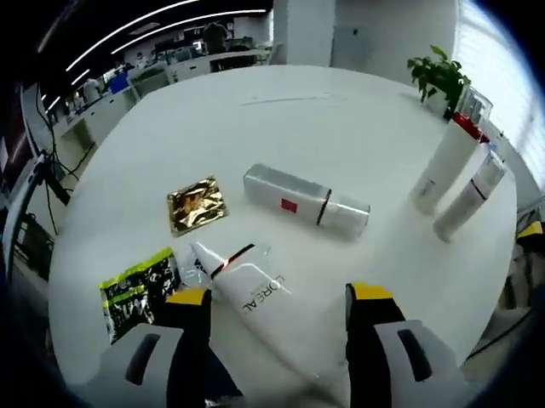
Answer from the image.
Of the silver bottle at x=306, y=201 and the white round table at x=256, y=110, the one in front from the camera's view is the silver bottle.
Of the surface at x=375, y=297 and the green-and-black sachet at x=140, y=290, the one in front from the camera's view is the surface at x=375, y=297.
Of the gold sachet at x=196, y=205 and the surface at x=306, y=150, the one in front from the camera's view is the gold sachet at x=196, y=205.
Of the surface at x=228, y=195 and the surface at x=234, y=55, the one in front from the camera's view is the surface at x=228, y=195.
